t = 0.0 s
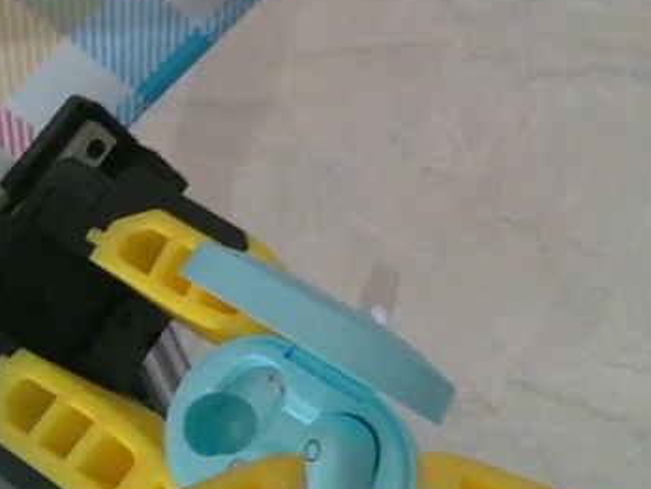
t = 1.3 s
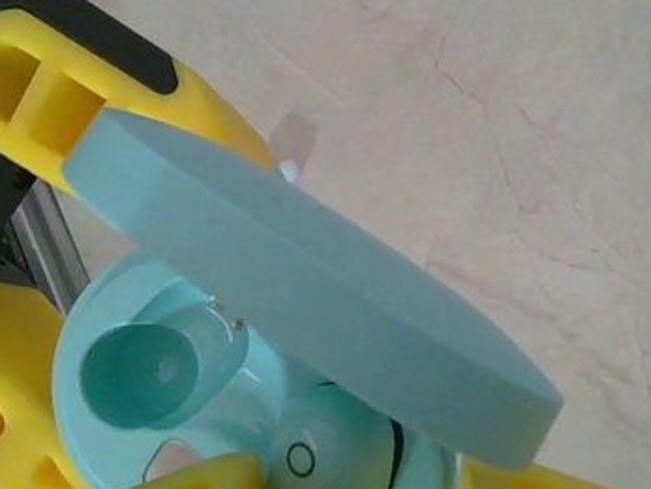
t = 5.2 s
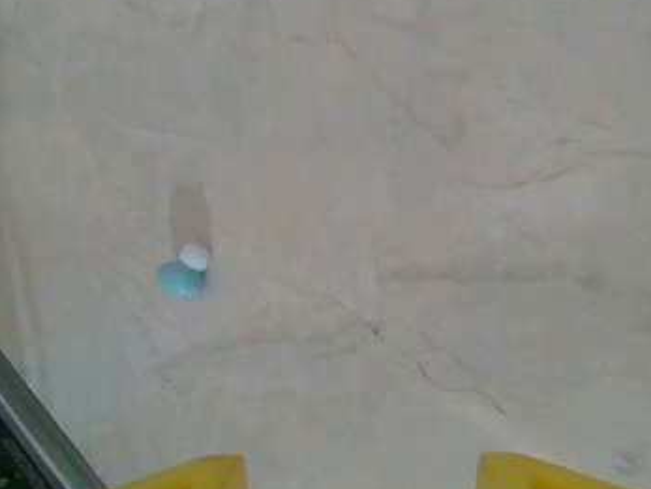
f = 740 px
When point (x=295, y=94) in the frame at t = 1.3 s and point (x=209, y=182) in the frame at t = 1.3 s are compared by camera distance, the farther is point (x=295, y=94) in the frame at t = 1.3 s.
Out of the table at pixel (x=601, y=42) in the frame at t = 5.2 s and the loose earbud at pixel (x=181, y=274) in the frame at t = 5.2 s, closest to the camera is the table.
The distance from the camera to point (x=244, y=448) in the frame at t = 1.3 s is 97 millimeters.
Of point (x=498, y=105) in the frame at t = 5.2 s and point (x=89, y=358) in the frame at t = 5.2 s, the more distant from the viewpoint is point (x=89, y=358) in the frame at t = 5.2 s.
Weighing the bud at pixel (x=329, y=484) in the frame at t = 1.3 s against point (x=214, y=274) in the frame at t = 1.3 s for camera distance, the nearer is point (x=214, y=274) in the frame at t = 1.3 s.
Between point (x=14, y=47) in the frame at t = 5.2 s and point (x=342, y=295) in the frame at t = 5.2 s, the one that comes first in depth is point (x=342, y=295) in the frame at t = 5.2 s.
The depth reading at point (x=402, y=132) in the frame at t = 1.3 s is 380 millimeters.
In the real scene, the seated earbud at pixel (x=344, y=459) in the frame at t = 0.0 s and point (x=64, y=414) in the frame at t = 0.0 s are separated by 69 millimeters, point to point.
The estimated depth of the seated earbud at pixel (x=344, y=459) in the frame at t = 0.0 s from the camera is 141 millimeters.
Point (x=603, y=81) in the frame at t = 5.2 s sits 199 millimeters from the camera.
